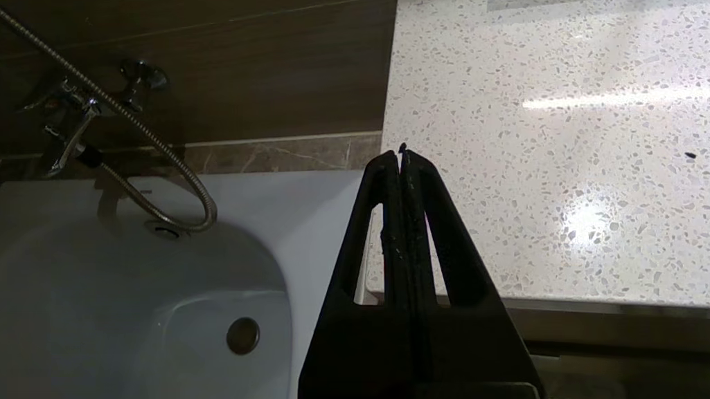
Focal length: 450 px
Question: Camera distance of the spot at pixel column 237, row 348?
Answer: 102.7 centimetres

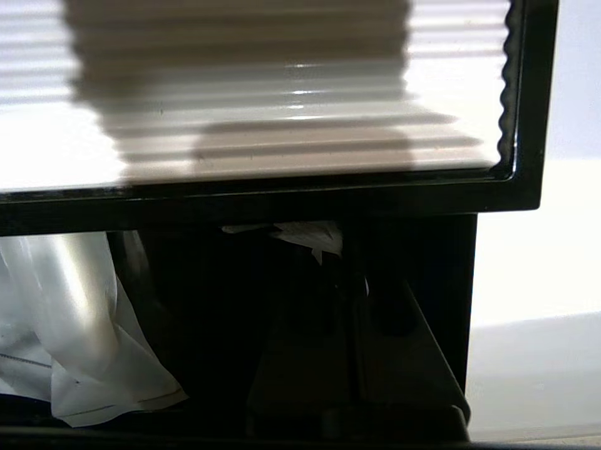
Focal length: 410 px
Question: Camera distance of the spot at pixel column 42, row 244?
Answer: 12.3 centimetres

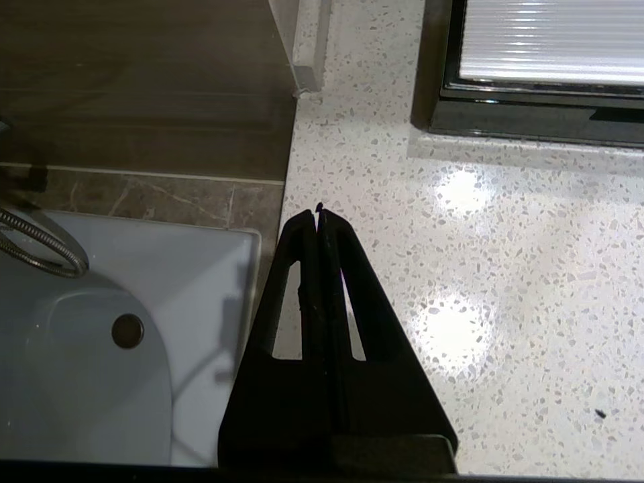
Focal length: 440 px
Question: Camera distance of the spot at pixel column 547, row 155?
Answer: 32.0 centimetres

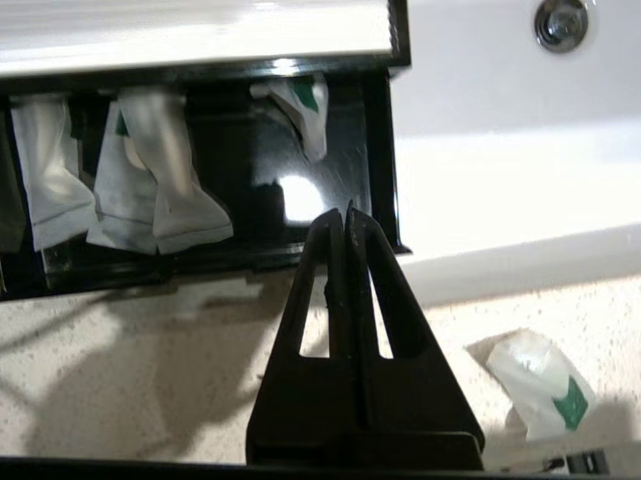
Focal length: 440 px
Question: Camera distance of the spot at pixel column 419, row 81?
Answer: 40.8 centimetres

